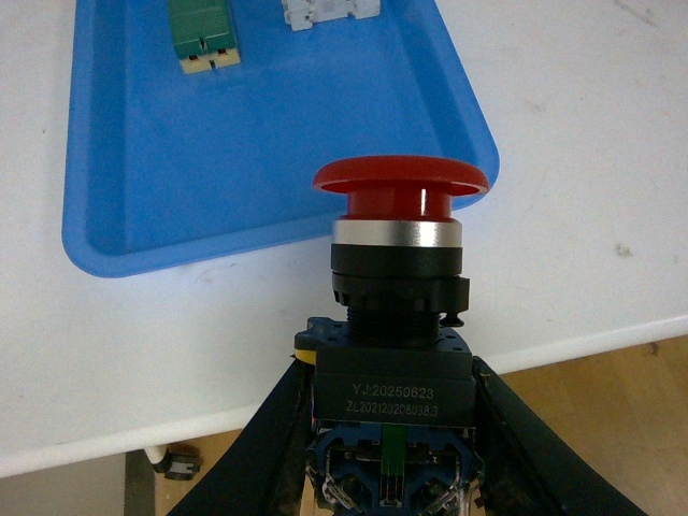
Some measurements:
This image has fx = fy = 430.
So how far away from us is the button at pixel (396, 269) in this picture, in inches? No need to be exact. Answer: roughly 3 in
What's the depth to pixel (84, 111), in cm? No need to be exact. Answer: roughly 28 cm
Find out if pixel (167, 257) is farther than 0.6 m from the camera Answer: no
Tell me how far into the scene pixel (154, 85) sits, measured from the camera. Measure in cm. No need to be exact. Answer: roughly 33 cm
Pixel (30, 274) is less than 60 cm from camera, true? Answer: yes
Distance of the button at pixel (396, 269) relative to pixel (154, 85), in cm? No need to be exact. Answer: roughly 32 cm
